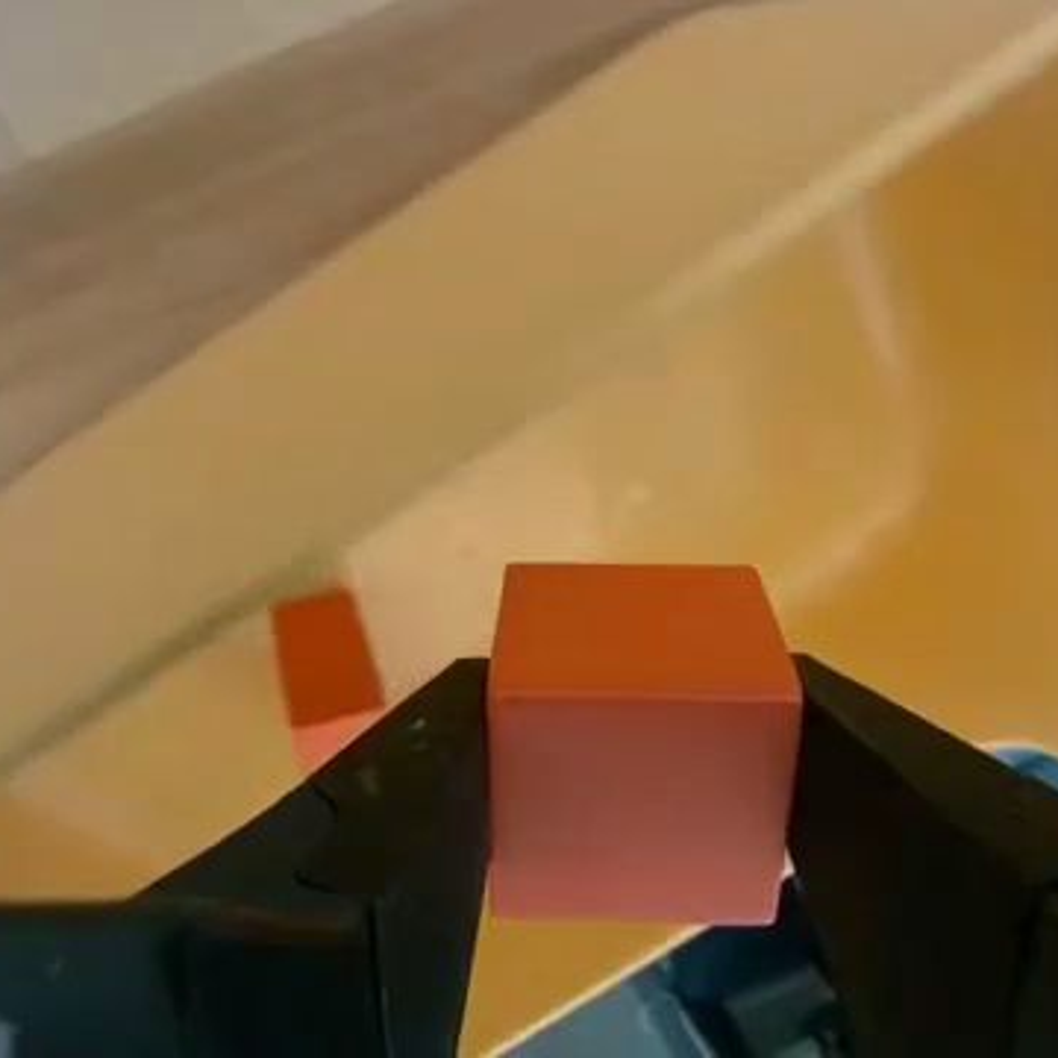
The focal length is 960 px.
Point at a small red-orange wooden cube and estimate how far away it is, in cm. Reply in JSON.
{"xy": [639, 677], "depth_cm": 9.3}
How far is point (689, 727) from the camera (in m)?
0.091
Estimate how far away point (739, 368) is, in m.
0.173
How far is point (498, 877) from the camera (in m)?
0.097
